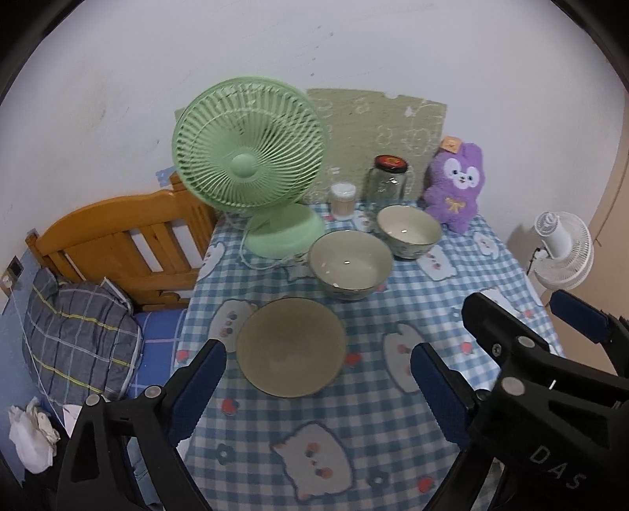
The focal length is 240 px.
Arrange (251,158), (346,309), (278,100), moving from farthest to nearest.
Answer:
(346,309)
(251,158)
(278,100)

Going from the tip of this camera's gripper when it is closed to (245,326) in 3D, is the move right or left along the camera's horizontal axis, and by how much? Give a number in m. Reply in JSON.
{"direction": "left", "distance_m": 0.086}

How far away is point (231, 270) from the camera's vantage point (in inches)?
17.07

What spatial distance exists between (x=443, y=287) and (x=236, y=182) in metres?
0.383

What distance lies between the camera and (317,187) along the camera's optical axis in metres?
0.547

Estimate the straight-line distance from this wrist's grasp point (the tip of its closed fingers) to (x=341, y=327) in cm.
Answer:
14.7

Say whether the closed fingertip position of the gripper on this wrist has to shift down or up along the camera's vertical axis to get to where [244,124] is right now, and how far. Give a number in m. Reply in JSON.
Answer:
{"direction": "up", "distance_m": 0.205}

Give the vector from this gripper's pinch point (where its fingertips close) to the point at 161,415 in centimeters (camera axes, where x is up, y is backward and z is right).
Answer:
(-1.5, 7.0, -5.4)

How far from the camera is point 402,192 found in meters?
0.472

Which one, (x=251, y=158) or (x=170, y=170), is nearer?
(x=251, y=158)

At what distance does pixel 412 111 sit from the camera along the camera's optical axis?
410mm

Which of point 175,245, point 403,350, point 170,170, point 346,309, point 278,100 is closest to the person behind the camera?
point 278,100

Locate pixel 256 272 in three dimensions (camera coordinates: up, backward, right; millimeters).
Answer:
(4, -432, -112)

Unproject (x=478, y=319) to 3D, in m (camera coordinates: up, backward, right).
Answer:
(-0.020, -0.090, 0.073)

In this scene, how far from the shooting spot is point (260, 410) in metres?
0.270

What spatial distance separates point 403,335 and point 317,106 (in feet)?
1.487

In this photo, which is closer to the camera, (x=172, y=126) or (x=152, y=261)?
(x=172, y=126)

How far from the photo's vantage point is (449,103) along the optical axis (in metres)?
0.385

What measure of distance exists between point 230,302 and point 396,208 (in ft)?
1.178

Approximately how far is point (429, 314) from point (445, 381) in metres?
0.323

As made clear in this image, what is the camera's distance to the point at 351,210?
20.39 inches

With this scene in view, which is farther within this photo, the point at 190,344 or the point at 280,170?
the point at 190,344

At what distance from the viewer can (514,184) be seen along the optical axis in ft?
1.751

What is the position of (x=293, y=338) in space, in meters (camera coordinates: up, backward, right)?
(-0.082, -0.301, -0.031)

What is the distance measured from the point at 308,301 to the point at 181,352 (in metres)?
0.221

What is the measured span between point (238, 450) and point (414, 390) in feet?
0.799

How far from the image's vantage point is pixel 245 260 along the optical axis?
446 mm
